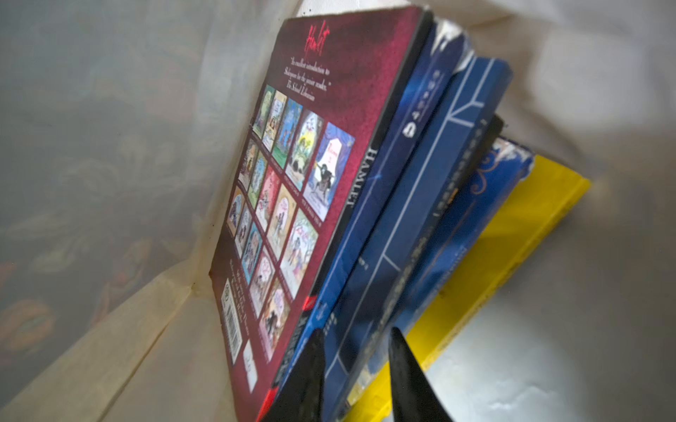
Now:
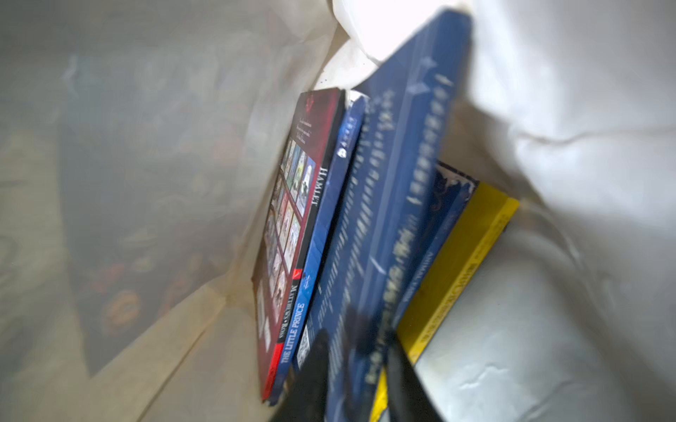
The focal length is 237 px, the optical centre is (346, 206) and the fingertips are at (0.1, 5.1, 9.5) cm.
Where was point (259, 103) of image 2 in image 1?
[216, 34]
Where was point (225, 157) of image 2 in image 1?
[171, 109]
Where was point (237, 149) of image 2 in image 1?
[189, 99]
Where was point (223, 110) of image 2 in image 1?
[159, 37]
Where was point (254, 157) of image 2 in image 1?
[214, 112]
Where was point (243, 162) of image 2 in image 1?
[199, 119]
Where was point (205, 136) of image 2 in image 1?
[134, 77]
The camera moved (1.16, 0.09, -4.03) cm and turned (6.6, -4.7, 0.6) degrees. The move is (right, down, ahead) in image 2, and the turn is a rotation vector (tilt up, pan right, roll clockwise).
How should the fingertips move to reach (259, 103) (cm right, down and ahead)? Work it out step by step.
Match in image 1: (216, 34)
Lens distortion: small
With the camera's turn undone = (216, 34) rotated by (-6.6, 4.7, -0.6) degrees = (247, 79)
Parallax in y = 79 - 103 = -24 px
Pixels from centre = 79 - 206 = -127 px
Depth = (focal length × move down - pixels from centre × move ahead) / parallax = (237 × 0.09 - (-127) × (-4.03)) / (-24) = (21.33 - 511.81) / (-24) = -490.48 / (-24) = 20.4 cm
Right of the camera ≈ -7.6 cm
Down from the camera ≈ -8.3 cm
From the fingertips = (right, down, depth) - fingertips = (-7.6, -8.3, 20.4) - (0.1, 5.1, 9.5) = (-7.7, -13.4, 10.9) cm
Between the fingers? no
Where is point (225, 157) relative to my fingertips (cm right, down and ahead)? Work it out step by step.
Match in image 1: (171, 109)
Lens distortion: small, but non-square pixels can throw off triangulation
Depth by eye ≈ 20.7 cm
Right of the camera ≈ -10.6 cm
Down from the camera ≈ -4.0 cm
From the fingertips = (right, down, depth) - fingertips = (-10.6, -4.0, 20.7) - (0.1, 5.1, 9.5) = (-10.7, -9.1, 11.2) cm
Between the fingers? no
